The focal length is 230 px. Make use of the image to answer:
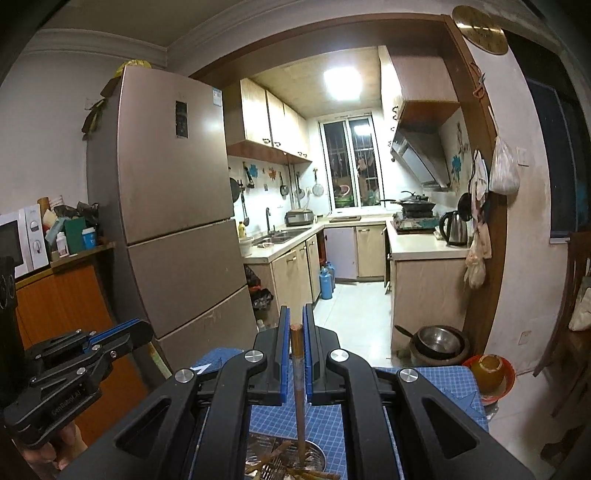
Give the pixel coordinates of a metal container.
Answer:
(314, 456)

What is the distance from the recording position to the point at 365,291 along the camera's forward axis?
8.524 ft

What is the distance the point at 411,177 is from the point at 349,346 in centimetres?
222.0

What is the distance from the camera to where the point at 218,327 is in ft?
3.054

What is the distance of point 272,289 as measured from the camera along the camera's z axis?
1.594 meters

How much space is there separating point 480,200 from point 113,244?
62.58 inches

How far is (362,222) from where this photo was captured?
8.731ft

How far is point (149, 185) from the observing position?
64.9 centimetres

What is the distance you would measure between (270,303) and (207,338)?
0.768 meters

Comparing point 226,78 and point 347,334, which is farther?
point 347,334

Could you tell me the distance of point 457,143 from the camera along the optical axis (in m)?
1.128

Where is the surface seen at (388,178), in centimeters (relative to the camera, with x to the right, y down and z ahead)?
(129.4, -100.3, 284.7)

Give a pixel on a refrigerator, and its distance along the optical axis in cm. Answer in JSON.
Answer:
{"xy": [174, 207], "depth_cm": 75.4}

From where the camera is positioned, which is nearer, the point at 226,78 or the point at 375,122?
the point at 226,78

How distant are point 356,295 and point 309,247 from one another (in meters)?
0.819

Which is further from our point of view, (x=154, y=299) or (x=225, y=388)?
(x=154, y=299)

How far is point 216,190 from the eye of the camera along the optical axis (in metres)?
0.955

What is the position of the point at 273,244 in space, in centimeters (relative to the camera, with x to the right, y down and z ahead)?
(-17.5, -5.4, 189.1)

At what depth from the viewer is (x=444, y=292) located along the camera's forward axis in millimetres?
1145
